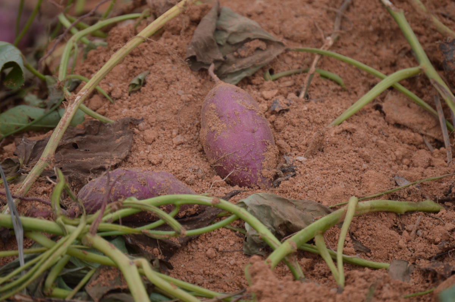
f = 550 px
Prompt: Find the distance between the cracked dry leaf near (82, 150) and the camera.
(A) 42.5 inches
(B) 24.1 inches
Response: (B)

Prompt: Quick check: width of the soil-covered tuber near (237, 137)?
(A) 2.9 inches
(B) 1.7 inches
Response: (A)

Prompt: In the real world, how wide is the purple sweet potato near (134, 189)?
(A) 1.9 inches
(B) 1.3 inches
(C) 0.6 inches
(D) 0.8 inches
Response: (A)

